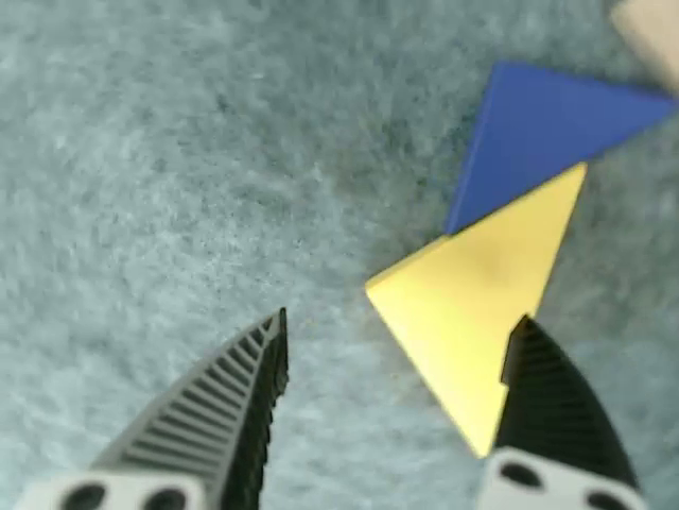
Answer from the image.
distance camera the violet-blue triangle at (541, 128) The depth is 13.2 centimetres.
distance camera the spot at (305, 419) The depth is 17.6 centimetres.
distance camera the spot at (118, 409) The depth is 18.8 centimetres.
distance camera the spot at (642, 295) The depth is 14.7 centimetres.
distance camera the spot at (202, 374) The depth is 9.9 centimetres.
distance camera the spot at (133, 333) The depth is 17.8 centimetres.
